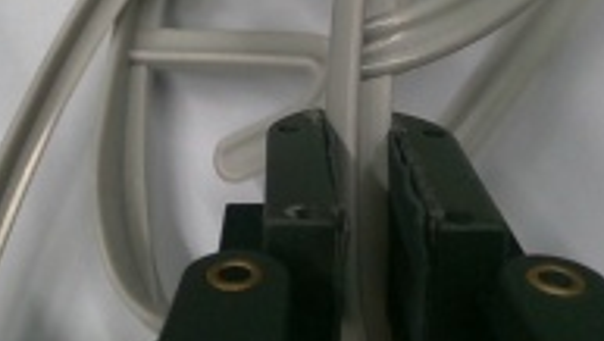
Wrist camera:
Query: Estimate depth: the surface at column 117, row 126.
A) 16.5 cm B) 11.1 cm
Result: A) 16.5 cm
Query: Please tell me the depth of the surface at column 101, row 192 as seen from the camera.
A) 40.4 cm B) 64.4 cm C) 25.3 cm D) 15.9 cm
Result: D) 15.9 cm
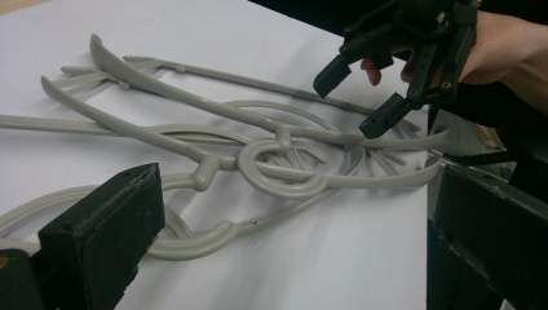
Query: Estimate depth: the surface at column 71, row 146.
A) 12.3 cm B) 41.6 cm C) 22.6 cm D) 6.7 cm
Result: C) 22.6 cm
Query: Please tell me the depth of the surface at column 489, row 69 as seen from the camera.
A) 27.1 cm B) 54.9 cm C) 111.3 cm D) 225.5 cm
Result: A) 27.1 cm
